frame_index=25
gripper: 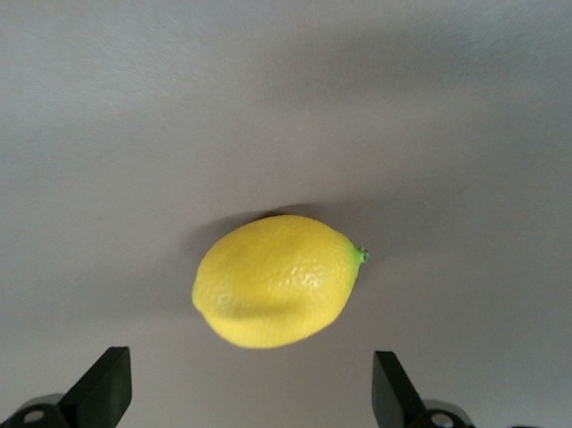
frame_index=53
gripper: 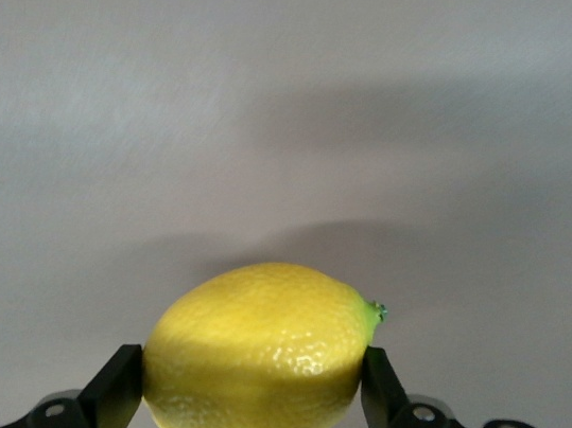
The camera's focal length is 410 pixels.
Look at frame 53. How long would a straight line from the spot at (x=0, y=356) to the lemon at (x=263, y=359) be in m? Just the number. 0.185
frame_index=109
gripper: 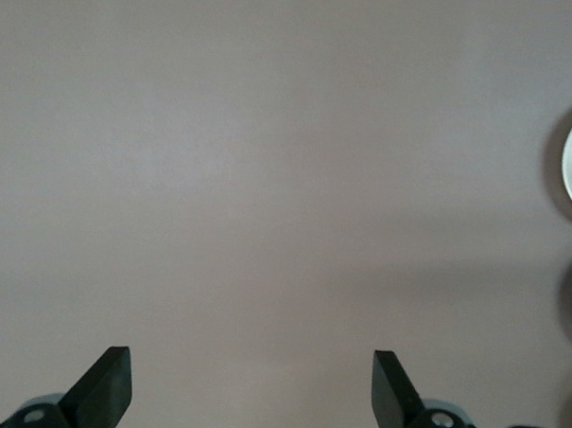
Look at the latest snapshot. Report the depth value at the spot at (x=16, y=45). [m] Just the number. 0.571
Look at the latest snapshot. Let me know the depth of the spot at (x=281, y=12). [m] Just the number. 0.564
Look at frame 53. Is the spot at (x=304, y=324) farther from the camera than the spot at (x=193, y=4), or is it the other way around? spot at (x=193, y=4)
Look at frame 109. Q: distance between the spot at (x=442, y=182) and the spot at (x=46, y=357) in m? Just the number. 0.647
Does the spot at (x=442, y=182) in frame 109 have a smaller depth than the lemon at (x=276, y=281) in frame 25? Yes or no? no
